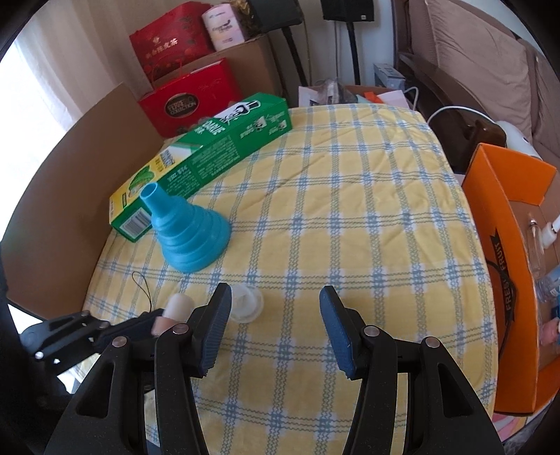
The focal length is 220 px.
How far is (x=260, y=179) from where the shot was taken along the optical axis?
20.5 cm

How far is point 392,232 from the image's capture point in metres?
0.14

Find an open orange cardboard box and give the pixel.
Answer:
(504,266)

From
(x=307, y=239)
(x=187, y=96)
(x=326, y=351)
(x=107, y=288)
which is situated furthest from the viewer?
(x=187, y=96)

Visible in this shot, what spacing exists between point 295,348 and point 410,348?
2.82 inches

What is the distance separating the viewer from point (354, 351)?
66 millimetres

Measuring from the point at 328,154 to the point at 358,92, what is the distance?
20.74 inches

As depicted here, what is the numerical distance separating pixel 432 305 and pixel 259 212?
0.15 metres

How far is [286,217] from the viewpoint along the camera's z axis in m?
0.17

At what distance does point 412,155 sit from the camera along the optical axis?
172 millimetres

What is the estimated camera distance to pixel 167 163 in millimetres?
195

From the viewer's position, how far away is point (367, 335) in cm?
7.2

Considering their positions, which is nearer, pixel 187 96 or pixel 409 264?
pixel 409 264

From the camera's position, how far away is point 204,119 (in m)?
0.56

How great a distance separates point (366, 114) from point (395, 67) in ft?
2.51

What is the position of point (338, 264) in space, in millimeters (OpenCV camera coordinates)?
(44, 22, 140)

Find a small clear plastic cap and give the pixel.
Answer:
(246, 303)

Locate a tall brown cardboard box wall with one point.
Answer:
(60, 196)

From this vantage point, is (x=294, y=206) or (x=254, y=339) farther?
(x=294, y=206)

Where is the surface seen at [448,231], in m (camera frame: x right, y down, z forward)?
(0.133, 0.000, 0.125)
